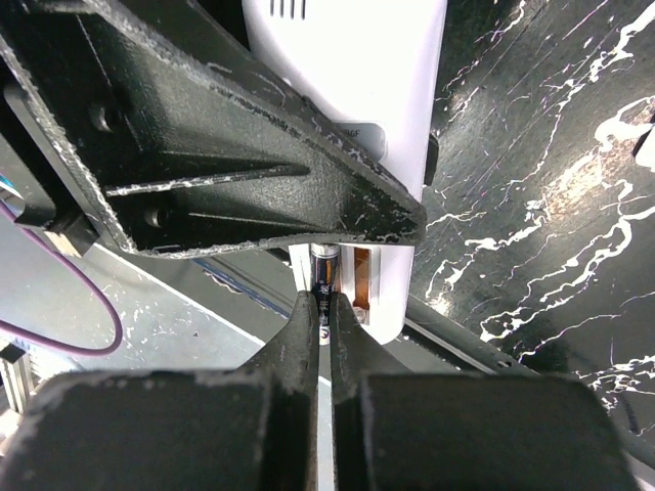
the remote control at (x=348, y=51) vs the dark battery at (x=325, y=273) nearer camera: the remote control
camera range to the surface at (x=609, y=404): 34.1 centimetres
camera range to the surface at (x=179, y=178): 9.5 centimetres
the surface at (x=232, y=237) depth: 11.2 centimetres
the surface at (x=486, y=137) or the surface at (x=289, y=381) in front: the surface at (x=289, y=381)
